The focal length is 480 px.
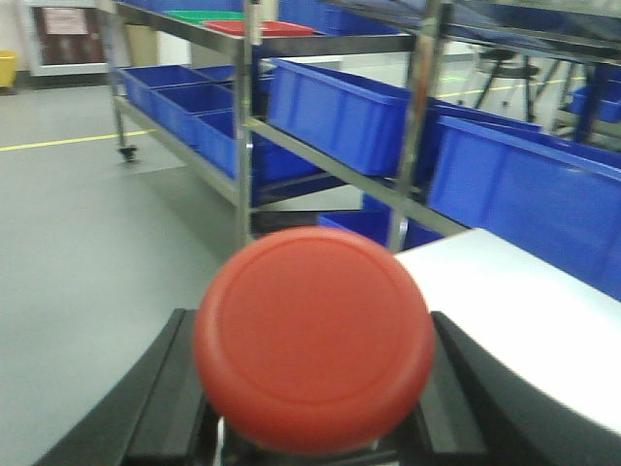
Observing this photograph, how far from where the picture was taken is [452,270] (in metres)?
0.640

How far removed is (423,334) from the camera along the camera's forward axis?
0.359 ft

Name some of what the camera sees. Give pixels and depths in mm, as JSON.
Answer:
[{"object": "red button", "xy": [313, 336], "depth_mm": 77}]

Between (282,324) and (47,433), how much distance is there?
4.684 feet

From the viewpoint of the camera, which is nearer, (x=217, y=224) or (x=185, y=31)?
(x=185, y=31)

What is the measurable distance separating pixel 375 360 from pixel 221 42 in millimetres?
1546

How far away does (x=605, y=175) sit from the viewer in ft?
2.207

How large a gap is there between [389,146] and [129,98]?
6.732 feet

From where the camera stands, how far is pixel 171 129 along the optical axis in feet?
7.294

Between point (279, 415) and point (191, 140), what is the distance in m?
2.055

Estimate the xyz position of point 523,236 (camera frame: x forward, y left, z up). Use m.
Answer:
(0.787, -0.350, -0.030)

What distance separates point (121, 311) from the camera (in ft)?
5.480

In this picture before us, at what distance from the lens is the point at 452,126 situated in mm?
867

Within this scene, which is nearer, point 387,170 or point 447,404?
point 447,404

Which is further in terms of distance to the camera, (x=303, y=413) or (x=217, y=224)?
(x=217, y=224)

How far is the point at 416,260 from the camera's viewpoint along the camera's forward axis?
0.658 metres

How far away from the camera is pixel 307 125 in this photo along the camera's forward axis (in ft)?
4.018

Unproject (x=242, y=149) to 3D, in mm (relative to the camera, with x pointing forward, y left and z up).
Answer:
(1537, 212, 218)
